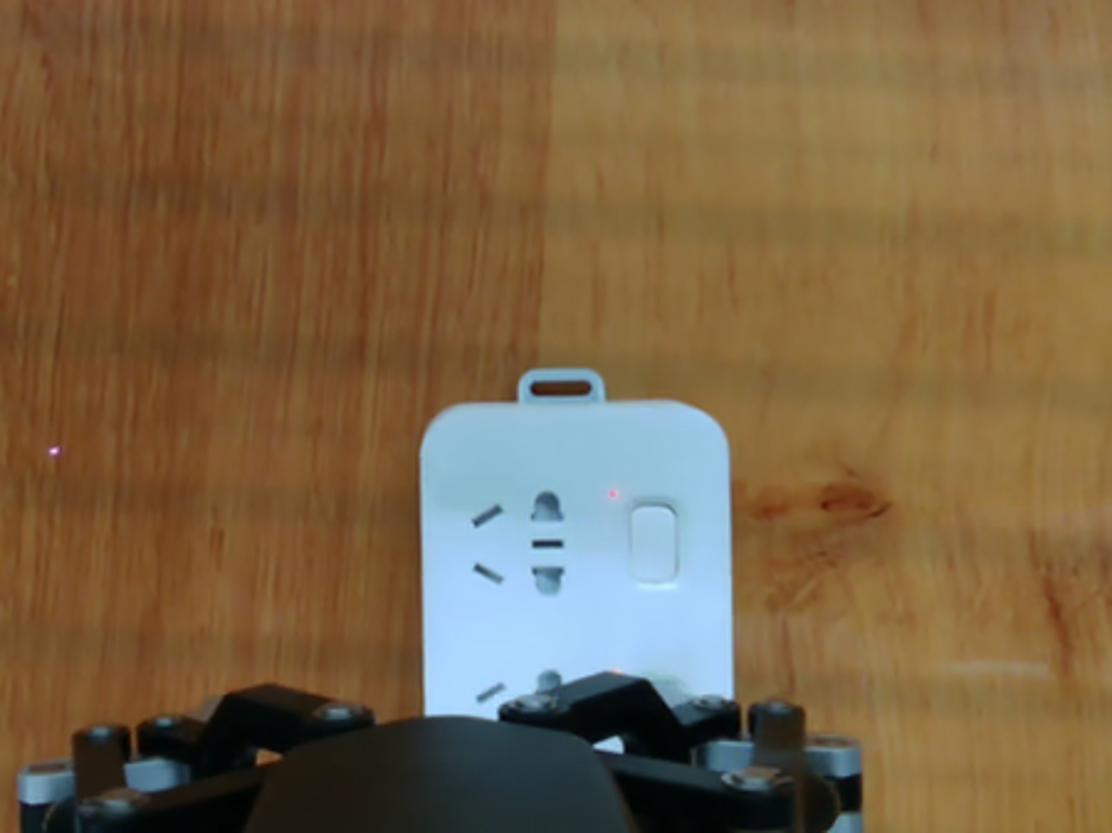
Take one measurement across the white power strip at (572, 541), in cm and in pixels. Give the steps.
Real size: about 7.2 cm
Opposite edges: (424, 544), (731, 538)
Apparent size = sqrt((731 - 424)^2 + (544 - 538)^2) = 307 px
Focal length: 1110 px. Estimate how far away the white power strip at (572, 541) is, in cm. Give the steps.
Distance from the camera = focal length * real size / apparent size = 1110 * 7.2 / 307 = 26.0 cm
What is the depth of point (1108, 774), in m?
0.291
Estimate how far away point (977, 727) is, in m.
0.291
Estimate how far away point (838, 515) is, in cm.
29.0
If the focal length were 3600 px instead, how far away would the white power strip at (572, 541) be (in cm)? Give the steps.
Distance from the camera = focal length * real size / apparent size = 3600 * 7.2 / 307 = 84.4 cm
